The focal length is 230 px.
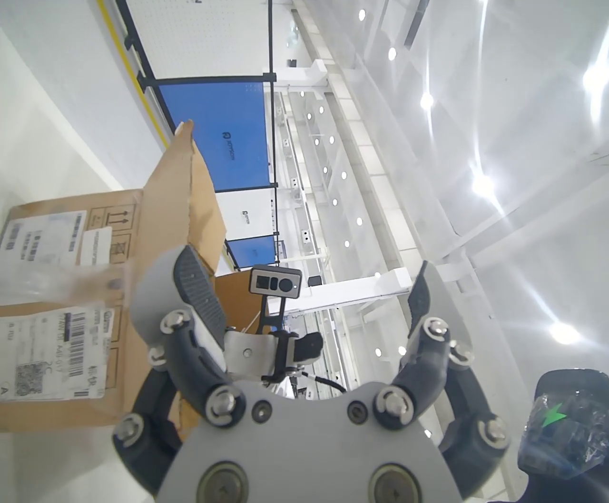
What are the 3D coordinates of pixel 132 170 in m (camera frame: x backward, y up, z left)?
(-1.606, 0.588, 1.312)

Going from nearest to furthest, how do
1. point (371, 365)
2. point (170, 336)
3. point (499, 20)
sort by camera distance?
point (170, 336) → point (499, 20) → point (371, 365)

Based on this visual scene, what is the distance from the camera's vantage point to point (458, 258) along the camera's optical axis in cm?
595.9

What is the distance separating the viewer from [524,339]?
14.678 ft

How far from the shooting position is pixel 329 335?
25.661 ft

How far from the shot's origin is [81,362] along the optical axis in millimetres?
181

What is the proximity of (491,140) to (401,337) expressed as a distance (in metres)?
5.311

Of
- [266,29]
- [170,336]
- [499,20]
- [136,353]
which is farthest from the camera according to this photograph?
[499,20]

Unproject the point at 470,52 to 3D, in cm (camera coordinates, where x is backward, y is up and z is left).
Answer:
(-406.1, 388.6, -309.4)

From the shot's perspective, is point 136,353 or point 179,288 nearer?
point 179,288

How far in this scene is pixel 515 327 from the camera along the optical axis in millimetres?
4620

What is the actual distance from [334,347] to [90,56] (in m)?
8.089

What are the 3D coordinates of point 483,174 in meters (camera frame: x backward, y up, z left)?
(-4.525, 1.577, -3.520)

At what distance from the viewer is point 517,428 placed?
429.8 centimetres

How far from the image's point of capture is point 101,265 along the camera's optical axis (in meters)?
0.218

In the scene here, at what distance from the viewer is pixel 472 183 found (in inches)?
187.97

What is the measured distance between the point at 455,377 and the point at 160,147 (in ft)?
8.870

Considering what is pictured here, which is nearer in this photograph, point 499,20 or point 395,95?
point 499,20

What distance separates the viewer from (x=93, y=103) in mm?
1212

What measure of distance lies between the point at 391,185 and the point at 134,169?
6.508m

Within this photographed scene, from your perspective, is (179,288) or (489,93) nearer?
(179,288)

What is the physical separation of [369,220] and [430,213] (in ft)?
5.600

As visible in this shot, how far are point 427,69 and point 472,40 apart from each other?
3.965 feet
